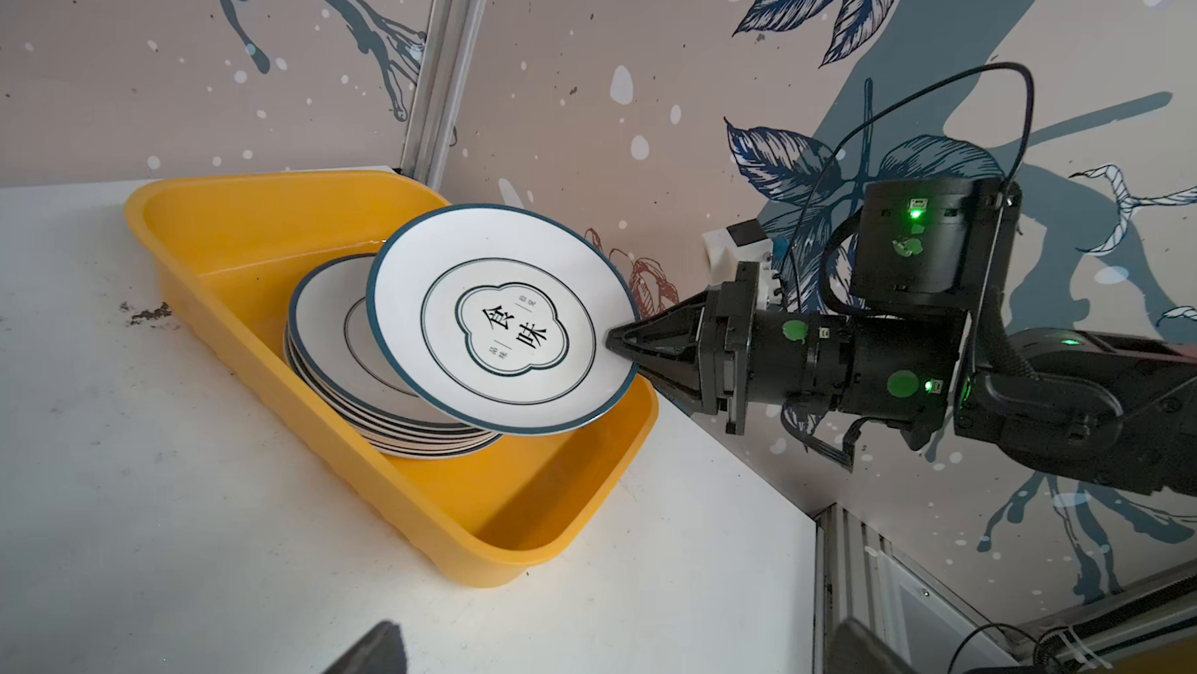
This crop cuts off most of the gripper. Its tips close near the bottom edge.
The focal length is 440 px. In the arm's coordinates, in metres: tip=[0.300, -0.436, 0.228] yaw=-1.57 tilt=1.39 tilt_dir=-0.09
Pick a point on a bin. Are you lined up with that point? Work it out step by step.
Bin: pixel (424, 510)
Spot straight below the gripper: below the image
Offset right in the image: about -0.044 m
Offset up in the image: about 0.109 m
Image right, in the arm's axes = (cos(yaw), sin(yaw)) = (cos(-1.57), sin(-1.57)) = (0.001, -1.000)
Image up, in the arm's axes = (-sin(yaw), cos(yaw)) = (1.000, 0.001)
Move = offset right * image right + offset up * image up = -0.044 * (0.001, -1.000) + 0.109 * (1.000, 0.001) = (0.109, 0.044) m
Goal = tip + move = (0.300, -0.436) + (0.109, 0.044) = (0.409, -0.392) m
Length of the move = sqrt(0.109^2 + 0.044^2) = 0.118 m
Lined up (within 0.02 m)? 0.118 >= 0.02, so no
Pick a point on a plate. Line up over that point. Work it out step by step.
Plate: pixel (498, 322)
Spot straight below the gripper: below the image
Offset right in the image: about -0.042 m
Offset up in the image: about 0.222 m
Image right, in the arm's axes = (cos(yaw), sin(yaw)) = (cos(-1.57), sin(-1.57)) = (0.001, -1.000)
Image up, in the arm's axes = (-sin(yaw), cos(yaw)) = (1.000, 0.001)
Move = offset right * image right + offset up * image up = -0.042 * (0.001, -1.000) + 0.222 * (1.000, 0.001) = (0.222, 0.042) m
Goal = tip + move = (0.300, -0.436) + (0.222, 0.042) = (0.522, -0.394) m
Length of the move = sqrt(0.222^2 + 0.042^2) = 0.226 m
Already lined up (within 0.02 m)? 0.226 >= 0.02, so no
